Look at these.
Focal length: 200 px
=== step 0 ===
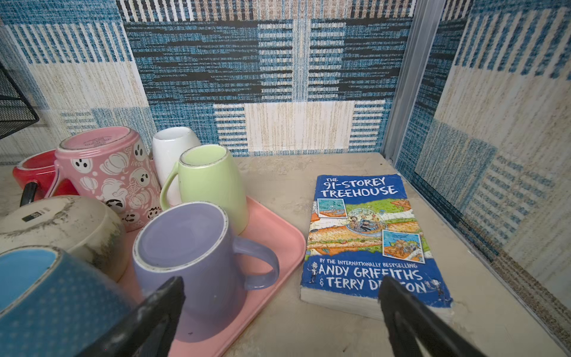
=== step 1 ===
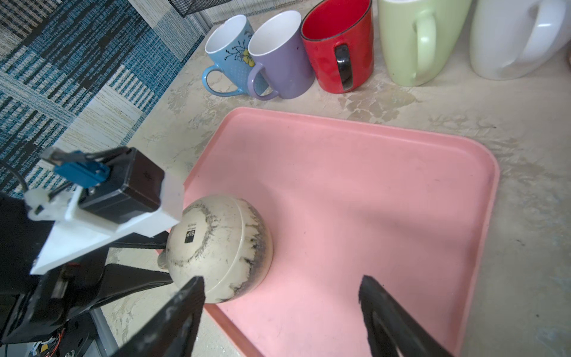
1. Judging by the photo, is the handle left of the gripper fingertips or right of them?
Left.
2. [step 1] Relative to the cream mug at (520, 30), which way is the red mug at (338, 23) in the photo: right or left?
Left.
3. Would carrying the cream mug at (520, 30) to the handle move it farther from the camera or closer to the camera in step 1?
Farther.
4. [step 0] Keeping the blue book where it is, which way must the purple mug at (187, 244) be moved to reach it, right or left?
Right.
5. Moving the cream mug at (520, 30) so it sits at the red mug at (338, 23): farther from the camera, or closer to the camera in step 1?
Farther.
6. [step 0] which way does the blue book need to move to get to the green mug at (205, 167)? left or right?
Left.
